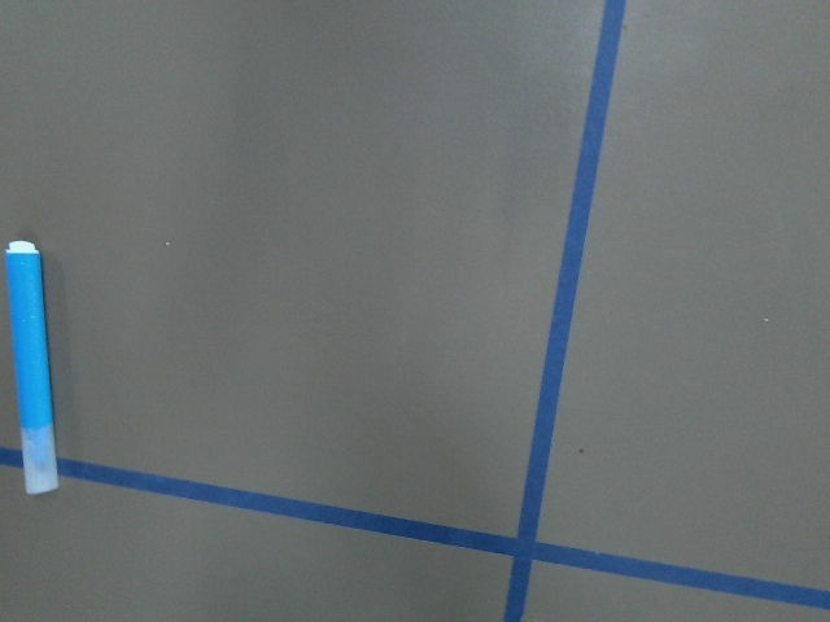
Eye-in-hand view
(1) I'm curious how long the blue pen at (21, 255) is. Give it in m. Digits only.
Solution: 0.139
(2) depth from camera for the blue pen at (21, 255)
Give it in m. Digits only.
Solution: 0.316
